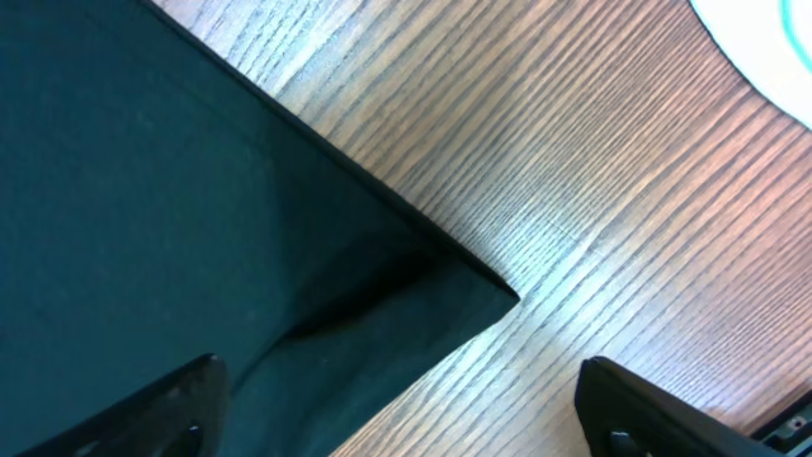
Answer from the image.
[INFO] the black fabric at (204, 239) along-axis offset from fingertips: 0.11 meters.
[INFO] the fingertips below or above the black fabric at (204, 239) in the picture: Below.
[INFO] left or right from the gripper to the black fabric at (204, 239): Left.
